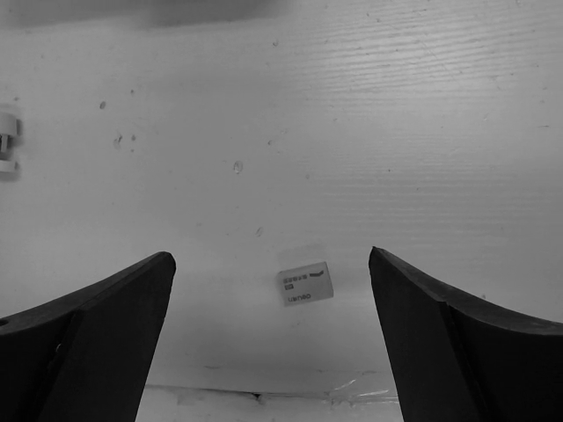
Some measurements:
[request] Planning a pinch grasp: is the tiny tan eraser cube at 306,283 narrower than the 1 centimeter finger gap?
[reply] no
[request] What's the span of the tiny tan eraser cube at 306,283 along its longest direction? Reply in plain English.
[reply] 3.3 centimeters or so.
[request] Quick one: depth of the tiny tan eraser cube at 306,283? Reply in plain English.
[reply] I'd say 22.2 centimeters.
